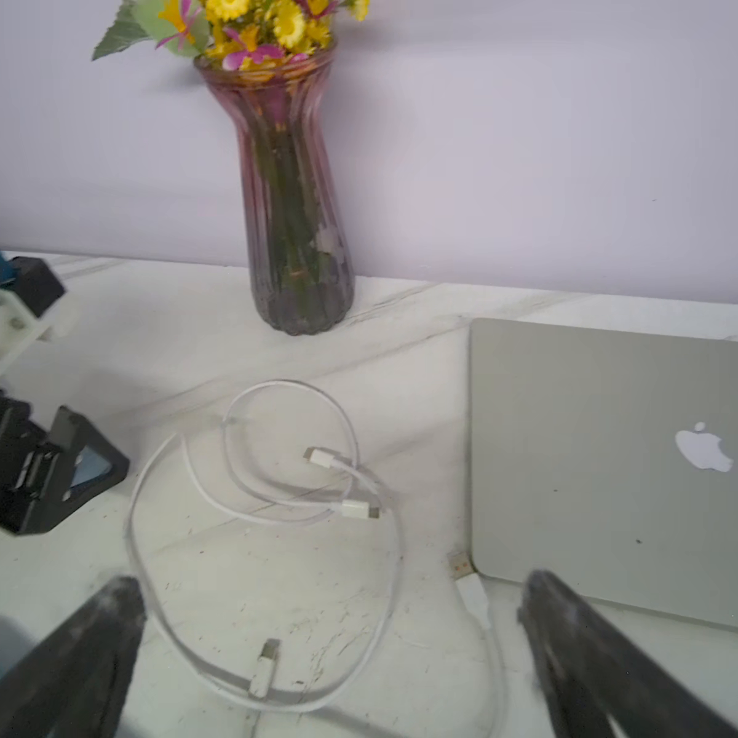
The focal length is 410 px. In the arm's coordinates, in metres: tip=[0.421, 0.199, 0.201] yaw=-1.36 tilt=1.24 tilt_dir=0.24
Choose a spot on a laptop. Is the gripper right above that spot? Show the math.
Laptop: at (671, 473)
Spot straight below the gripper: (360, 717)
Error right in the picture ≈ 0.222 m
Error up in the picture ≈ 0.122 m
Picture right, in the arm's axes = (cos(yaw), sin(yaw)) = (cos(-1.36), sin(-1.36)) = (0.209, -0.978)
Picture up, in the arm's axes = (-sin(yaw), cos(yaw)) = (0.978, 0.209)
Move = error right × picture right + error up × picture up = 0.222 × (0.209, -0.978) + 0.122 × (0.978, 0.209) = (0.166, -0.192) m
Target = tip + move = (0.421, 0.199) + (0.166, -0.192) = (0.587, 0.007) m
Length of the move = √(0.166² + (-0.192)²) = 0.254 m
Lined up (within 0.02 m)? 0.254 ≥ 0.02, so no
